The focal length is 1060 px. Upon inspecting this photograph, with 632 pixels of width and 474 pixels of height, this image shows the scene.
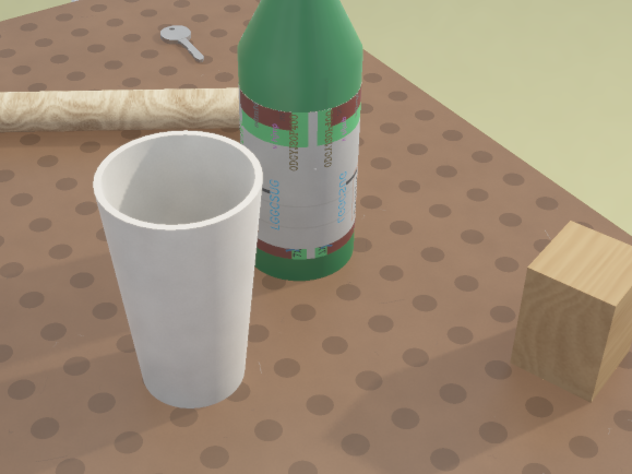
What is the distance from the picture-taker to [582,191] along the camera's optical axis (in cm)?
221.1

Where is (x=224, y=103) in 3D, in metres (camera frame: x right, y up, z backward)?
(-0.056, 0.082, -0.647)

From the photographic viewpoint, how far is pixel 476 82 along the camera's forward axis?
2547mm

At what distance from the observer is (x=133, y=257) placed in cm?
42.2

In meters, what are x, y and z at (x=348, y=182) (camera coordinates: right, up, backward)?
(0.016, 0.027, -0.531)

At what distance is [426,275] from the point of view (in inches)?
22.02

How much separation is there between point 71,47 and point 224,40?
0.354ft

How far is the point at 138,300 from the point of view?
1.451ft

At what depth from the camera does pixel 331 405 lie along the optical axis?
0.49 m

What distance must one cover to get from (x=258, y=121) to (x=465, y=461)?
0.595ft

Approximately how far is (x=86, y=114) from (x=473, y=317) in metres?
0.27

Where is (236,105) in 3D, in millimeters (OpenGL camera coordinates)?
(-49, 81, -648)

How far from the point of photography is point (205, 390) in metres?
0.48

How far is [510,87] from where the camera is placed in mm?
2530

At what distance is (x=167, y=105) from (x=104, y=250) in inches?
4.63

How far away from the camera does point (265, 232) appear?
540mm

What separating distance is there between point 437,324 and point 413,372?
3.6cm
